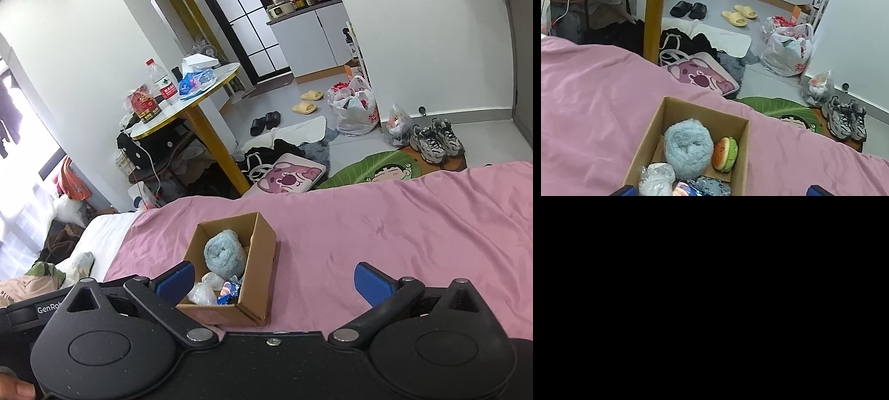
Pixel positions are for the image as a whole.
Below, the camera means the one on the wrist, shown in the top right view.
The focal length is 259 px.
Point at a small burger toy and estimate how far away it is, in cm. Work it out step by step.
Position in the image: (724, 154)
Edges: (721, 172), (729, 136)
Size in the image = sqrt((729 - 721)**2 + (172 - 136)**2) = 37 px
Physical size ~ 6.1 cm
Depth = focal length * physical size / size in the image = 259 * 6.1 / 37 = 42.7 cm
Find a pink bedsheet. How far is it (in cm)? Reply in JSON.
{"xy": [551, 119], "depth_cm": 43.1}
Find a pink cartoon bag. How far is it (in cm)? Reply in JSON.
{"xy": [701, 72], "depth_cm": 117.8}
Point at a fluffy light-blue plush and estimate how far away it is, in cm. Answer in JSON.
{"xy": [687, 149], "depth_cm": 39.1}
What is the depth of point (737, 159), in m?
0.418
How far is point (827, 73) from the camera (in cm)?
119.7
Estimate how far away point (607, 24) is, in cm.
127.8
